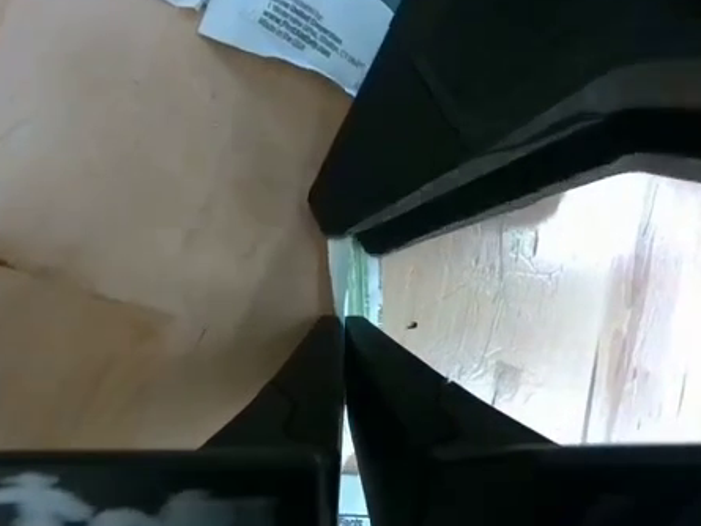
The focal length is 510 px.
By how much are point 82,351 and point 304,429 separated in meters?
0.04

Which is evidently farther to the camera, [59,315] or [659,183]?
[659,183]

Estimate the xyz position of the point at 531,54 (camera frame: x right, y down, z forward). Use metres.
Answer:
(0.024, -0.027, 0.070)

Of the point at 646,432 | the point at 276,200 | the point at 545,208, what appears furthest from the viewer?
the point at 646,432

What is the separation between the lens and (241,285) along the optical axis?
9.9cm

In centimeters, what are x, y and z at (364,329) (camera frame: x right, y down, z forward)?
(0.2, 1.3, 9.8)

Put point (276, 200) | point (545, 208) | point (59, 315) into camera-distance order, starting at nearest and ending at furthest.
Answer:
point (59, 315), point (276, 200), point (545, 208)

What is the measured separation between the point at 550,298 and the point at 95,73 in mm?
130

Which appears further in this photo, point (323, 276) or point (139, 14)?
point (323, 276)

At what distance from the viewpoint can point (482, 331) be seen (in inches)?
5.40

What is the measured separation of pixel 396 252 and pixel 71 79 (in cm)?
7.5

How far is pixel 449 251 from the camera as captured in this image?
0.13 meters

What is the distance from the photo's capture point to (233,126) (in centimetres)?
9.9

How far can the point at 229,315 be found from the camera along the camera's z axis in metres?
0.10

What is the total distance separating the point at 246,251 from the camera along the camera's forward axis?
3.92 inches

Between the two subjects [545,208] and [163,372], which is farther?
[545,208]

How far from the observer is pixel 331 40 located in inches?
4.33

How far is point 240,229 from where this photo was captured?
99 mm

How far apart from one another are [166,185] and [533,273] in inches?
4.10

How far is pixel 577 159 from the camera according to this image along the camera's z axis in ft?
0.34

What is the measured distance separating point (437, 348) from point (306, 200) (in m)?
0.05

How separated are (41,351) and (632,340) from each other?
0.569ft

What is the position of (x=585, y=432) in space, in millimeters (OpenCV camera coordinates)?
(70, 51, 162)
